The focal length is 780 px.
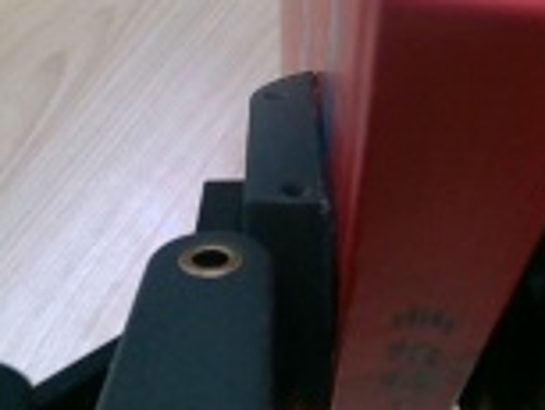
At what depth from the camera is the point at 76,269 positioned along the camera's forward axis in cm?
29.1

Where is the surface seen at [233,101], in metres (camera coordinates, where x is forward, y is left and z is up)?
(0.347, 0.018, 0.047)

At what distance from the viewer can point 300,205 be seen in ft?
0.257

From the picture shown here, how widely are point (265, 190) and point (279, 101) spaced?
2.0cm

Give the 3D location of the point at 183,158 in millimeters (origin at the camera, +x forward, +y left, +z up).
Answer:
(325, 37, 20)

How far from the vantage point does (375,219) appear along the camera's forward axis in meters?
0.062

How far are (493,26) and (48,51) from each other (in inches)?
12.65

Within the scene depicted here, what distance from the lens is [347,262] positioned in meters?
0.069

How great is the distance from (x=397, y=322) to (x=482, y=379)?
19 mm

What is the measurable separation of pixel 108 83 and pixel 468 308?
0.945ft

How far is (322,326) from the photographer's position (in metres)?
0.080

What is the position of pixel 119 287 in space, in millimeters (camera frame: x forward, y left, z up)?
(290, 56, -29)

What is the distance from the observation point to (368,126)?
5.5 centimetres

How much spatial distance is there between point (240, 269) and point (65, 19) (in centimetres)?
30.9

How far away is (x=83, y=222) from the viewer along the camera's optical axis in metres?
0.301

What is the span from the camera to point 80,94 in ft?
1.091

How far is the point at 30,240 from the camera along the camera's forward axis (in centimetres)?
29.3

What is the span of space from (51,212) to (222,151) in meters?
0.075
